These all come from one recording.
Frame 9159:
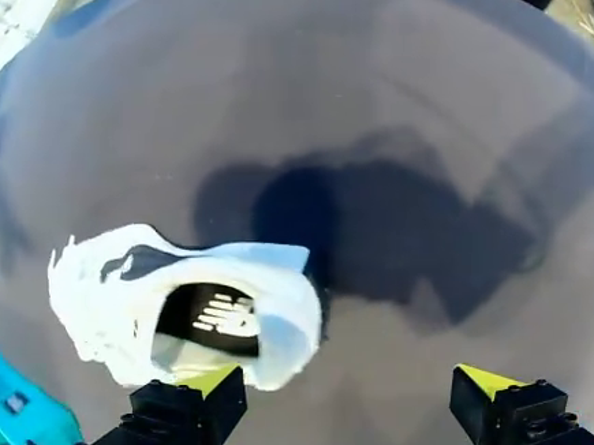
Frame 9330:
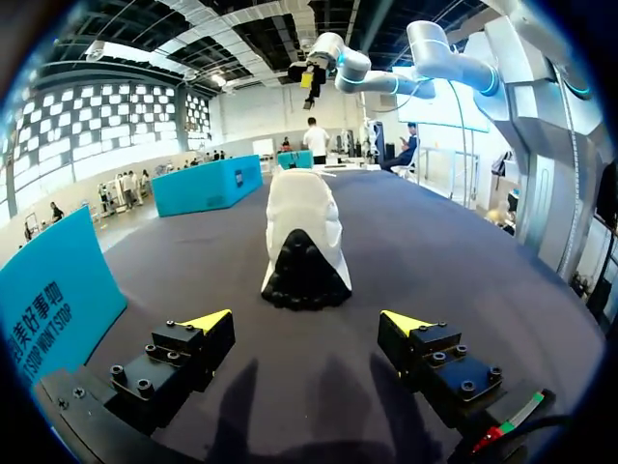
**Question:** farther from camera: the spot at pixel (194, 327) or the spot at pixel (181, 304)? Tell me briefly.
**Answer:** The spot at pixel (181, 304), by depth.

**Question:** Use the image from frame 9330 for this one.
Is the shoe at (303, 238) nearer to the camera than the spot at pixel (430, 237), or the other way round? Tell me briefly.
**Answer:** The shoe at (303, 238) is closer.

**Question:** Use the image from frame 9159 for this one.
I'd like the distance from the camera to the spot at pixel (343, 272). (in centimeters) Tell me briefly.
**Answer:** About 23.7 centimeters.

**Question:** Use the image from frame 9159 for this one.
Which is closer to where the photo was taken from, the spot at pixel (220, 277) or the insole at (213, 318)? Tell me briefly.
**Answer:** It looks like the spot at pixel (220, 277) is nearer.

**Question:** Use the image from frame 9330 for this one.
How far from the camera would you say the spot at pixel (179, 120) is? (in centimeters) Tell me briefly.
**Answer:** Its depth is about 488.1 centimeters.

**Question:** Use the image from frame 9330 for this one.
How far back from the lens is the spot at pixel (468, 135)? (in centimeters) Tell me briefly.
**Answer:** It's about 214.8 centimeters away.

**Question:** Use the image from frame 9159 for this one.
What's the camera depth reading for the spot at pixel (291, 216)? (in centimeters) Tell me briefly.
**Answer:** It's 24.1 centimeters away.

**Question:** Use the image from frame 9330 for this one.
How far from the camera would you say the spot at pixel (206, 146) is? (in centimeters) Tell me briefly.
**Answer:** About 619.3 centimeters from the camera.

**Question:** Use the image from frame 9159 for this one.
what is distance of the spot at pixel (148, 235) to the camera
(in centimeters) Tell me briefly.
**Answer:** It's 24.9 centimeters away.

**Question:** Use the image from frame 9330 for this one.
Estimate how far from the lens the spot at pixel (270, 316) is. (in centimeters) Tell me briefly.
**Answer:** Around 17.8 centimeters.

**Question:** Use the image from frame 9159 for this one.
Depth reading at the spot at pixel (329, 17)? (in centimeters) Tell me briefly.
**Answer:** Maybe 23.6 centimeters.

